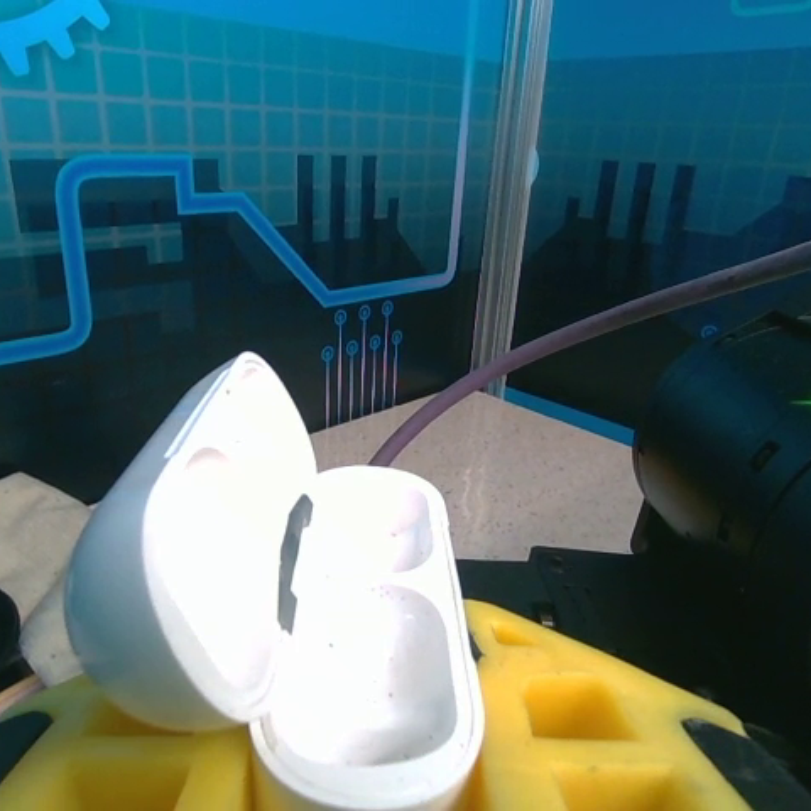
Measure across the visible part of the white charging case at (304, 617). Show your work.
True span ≈ 3.9 cm
Edge pixels: (118, 479), (479, 747)
Span in the image = √((479 − 118)² + (747 − 479)²) = 450 px
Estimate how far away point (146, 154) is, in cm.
53.8
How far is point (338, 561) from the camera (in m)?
0.084
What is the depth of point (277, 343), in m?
0.687
